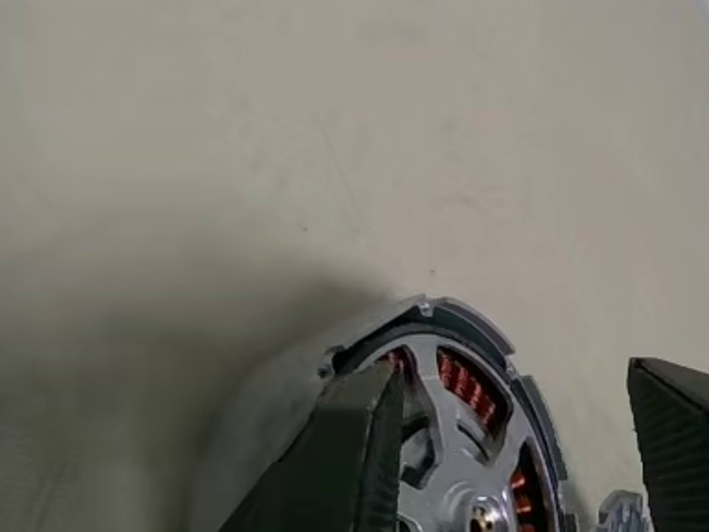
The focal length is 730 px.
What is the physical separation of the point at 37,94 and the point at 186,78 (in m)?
0.034

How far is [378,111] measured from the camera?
0.212 metres

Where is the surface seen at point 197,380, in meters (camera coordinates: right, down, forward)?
(-0.028, 0.021, 0.136)

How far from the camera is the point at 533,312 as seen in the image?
0.251m

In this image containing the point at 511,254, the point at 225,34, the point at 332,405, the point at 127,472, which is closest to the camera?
the point at 332,405

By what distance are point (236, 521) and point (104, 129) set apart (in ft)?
0.294

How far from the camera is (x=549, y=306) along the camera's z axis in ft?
0.863

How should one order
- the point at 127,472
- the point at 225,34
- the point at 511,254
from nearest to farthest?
the point at 127,472 < the point at 225,34 < the point at 511,254

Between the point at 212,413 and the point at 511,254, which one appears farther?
the point at 511,254

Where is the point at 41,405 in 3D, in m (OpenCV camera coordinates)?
(-0.047, 0.022, 0.115)

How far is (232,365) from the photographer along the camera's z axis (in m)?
0.142

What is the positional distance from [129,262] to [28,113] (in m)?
0.029

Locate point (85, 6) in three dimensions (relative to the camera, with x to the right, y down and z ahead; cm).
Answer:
(-4.9, -4.8, 14.3)

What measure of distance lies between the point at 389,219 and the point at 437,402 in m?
0.068

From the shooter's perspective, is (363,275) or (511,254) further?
(511,254)

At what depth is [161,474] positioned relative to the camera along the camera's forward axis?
12.5 centimetres

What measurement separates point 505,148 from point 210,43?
0.137 m

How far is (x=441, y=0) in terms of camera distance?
0.262 metres

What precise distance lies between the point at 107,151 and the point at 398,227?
8.7 centimetres

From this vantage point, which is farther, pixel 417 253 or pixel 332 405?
pixel 417 253

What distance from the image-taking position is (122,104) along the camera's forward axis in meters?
0.142

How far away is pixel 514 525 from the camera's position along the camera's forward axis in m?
0.152

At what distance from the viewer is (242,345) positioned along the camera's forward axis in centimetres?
14.5
